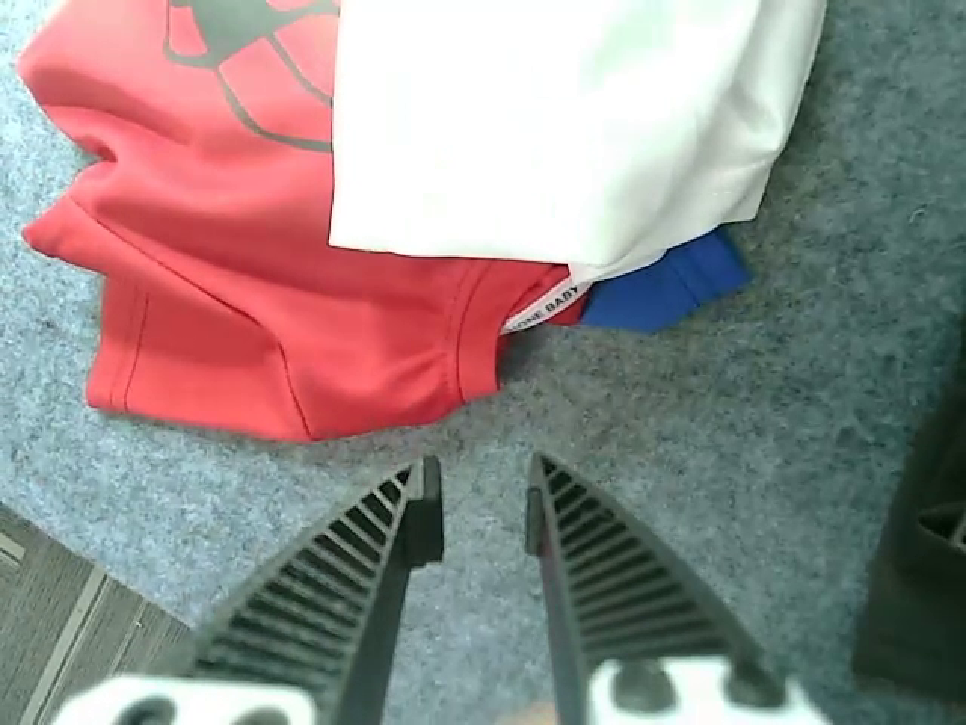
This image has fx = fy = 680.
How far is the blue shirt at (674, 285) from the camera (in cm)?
21.6
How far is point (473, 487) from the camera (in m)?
0.25
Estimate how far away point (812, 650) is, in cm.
23.1
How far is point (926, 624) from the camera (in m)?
0.22
